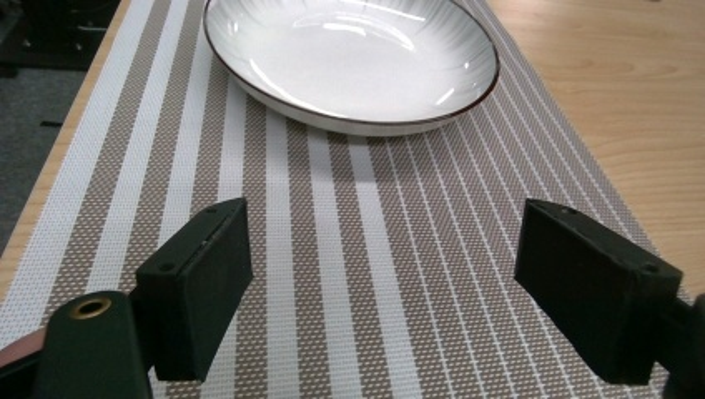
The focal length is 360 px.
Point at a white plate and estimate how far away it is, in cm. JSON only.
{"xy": [348, 57], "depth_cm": 24.5}
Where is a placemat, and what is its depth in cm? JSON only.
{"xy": [348, 275], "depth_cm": 15.8}
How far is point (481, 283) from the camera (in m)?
0.17
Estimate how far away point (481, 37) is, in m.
0.24
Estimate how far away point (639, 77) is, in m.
0.31
